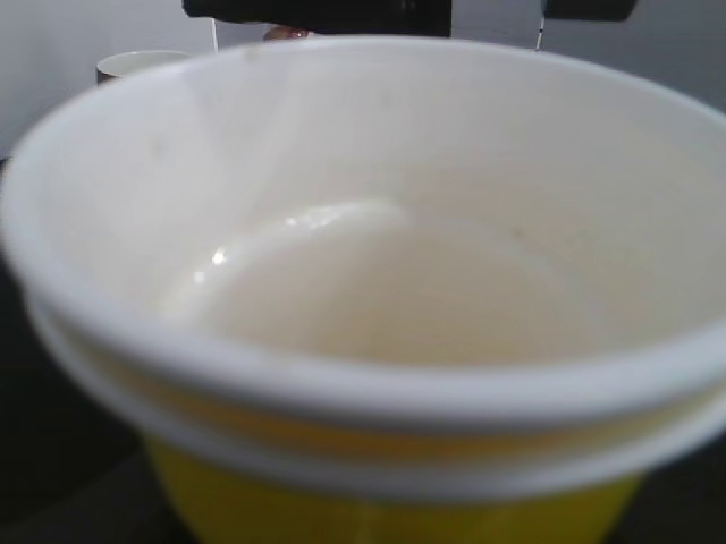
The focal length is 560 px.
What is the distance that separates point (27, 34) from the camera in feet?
1.602

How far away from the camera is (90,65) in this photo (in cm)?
55.2

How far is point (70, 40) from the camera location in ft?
1.732

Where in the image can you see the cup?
[364, 294]

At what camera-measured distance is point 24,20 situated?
48.2cm
